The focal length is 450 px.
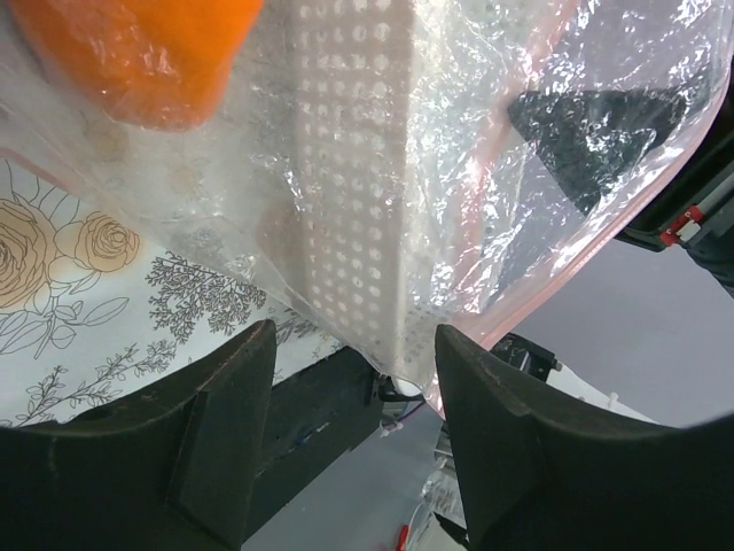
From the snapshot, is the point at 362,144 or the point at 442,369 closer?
the point at 442,369

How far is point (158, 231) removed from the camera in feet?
0.657

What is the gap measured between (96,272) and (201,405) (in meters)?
0.128

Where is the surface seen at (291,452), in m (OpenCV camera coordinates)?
(-0.053, 0.137, 0.356)

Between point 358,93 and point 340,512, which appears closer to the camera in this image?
point 358,93

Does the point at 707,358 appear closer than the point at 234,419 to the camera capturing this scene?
No

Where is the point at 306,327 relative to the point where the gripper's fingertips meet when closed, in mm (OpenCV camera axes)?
(-36, 17, 178)

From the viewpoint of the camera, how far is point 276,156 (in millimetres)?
253

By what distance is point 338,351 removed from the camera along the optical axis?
1.246 feet

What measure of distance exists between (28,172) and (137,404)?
117 millimetres

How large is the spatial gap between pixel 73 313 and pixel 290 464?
235mm

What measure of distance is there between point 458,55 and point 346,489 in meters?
0.440

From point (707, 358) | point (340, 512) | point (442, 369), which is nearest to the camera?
point (442, 369)

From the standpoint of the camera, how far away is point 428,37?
17.8 centimetres

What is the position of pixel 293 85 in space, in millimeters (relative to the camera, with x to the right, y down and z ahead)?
(-34, -102, 235)

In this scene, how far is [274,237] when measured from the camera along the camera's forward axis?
26.8 centimetres

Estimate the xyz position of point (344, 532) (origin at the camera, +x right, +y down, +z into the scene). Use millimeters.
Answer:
(-15, 292, 517)

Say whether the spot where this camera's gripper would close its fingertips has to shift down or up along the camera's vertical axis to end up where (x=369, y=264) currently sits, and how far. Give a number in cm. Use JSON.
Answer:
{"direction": "up", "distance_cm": 2.6}

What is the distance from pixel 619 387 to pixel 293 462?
0.581 meters

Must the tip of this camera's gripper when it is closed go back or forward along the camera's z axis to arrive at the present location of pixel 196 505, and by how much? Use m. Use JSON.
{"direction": "back", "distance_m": 0.069}

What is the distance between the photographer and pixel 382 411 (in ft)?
1.678

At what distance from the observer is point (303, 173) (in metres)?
0.255

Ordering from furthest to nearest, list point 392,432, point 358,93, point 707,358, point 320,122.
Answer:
point 707,358 → point 392,432 → point 320,122 → point 358,93

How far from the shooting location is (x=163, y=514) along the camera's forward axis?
6.7cm

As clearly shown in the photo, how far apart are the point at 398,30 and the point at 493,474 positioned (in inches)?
6.57

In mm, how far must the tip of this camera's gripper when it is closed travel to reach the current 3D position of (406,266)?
82

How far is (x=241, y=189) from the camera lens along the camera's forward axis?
0.776ft
